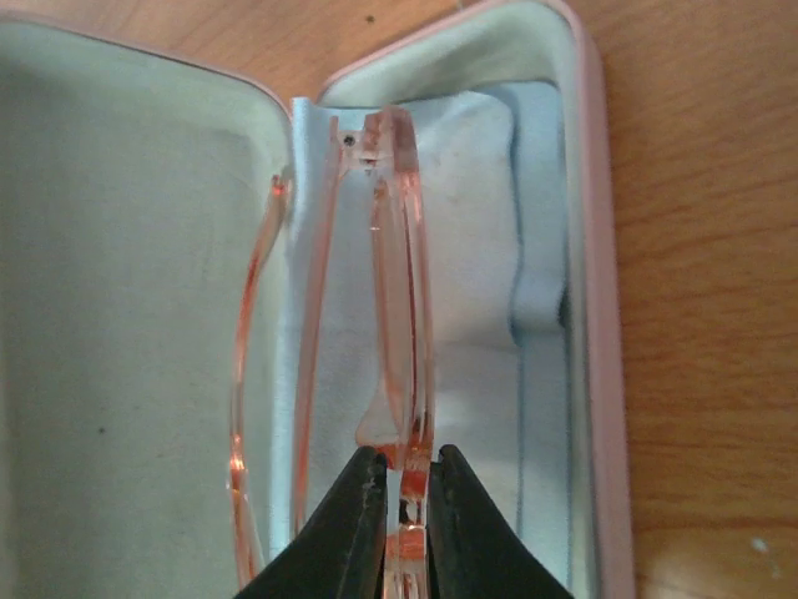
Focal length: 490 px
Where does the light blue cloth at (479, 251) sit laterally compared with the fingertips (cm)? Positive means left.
-1.5
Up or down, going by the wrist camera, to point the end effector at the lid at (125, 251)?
up
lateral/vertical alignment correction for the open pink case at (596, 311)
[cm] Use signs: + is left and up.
(-3.3, 3.1)
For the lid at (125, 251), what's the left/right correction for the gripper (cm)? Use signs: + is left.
5.8
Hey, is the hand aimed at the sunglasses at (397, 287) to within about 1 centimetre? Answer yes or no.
no
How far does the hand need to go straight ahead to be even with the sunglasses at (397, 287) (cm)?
3.2
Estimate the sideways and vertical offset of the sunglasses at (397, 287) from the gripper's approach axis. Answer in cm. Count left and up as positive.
(0.2, 2.3)
